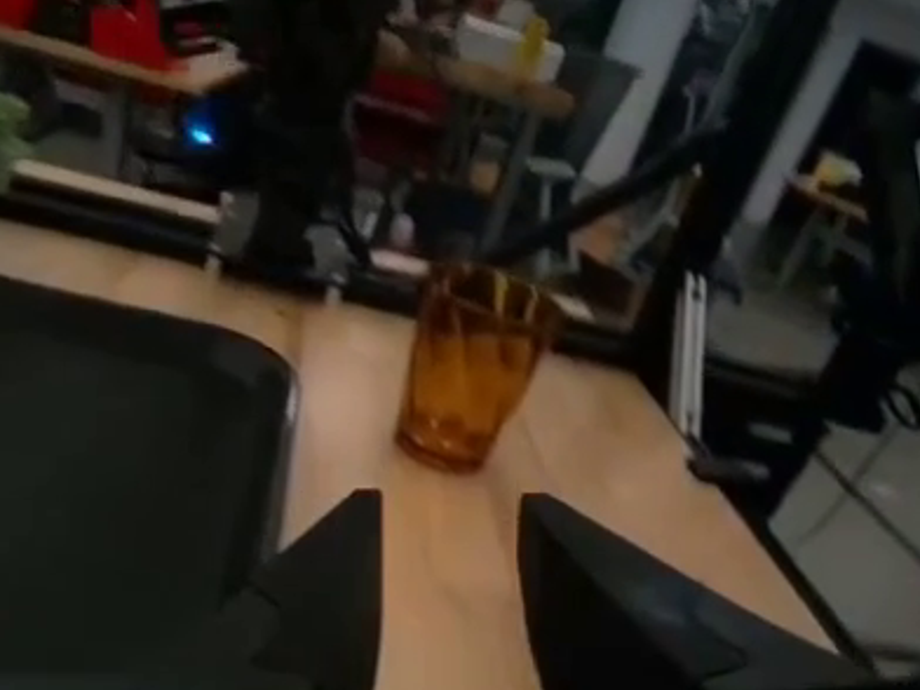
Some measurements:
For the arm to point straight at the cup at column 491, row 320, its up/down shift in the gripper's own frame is 4.8 centimetres down.
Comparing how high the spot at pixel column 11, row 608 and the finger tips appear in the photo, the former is lower.
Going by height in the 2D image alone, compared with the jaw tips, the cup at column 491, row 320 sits higher.
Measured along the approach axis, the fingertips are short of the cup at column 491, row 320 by 32.6 centimetres.
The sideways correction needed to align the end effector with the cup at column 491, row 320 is 4.6 centimetres to the right.
